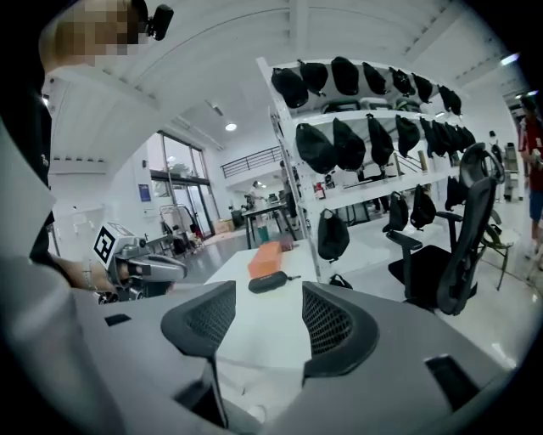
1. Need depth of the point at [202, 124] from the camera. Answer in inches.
155.3
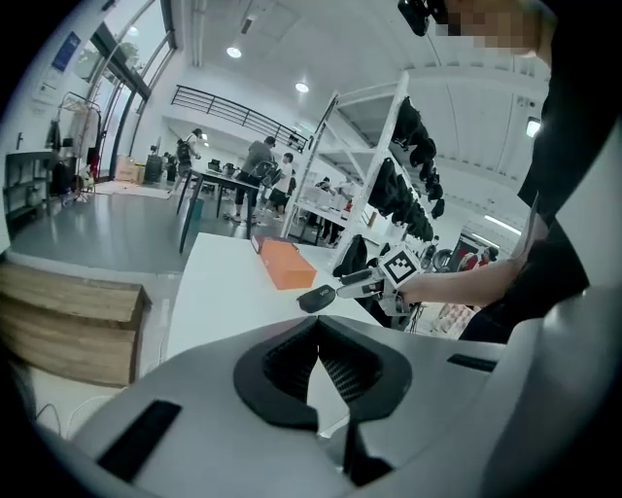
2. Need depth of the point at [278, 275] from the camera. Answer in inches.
19.3
